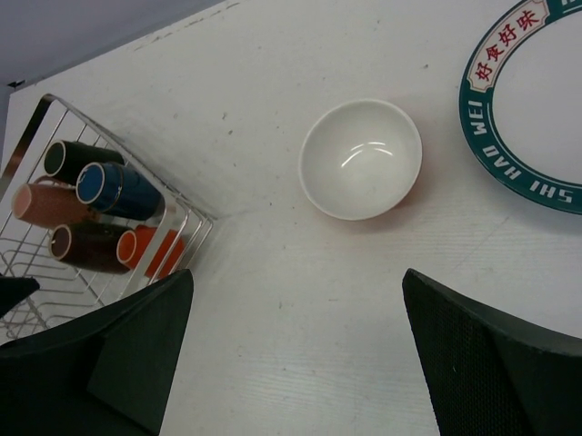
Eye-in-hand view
Which is closer to the robot gripper's fingertips: the pattern-rimmed plate at (522, 132), or the brown mug at (47, 206)? Answer: pattern-rimmed plate
If the gripper stays where it is, which is closer to its fingertips, the blue mug at (112, 188) or the black mug at (67, 158)? Answer: blue mug
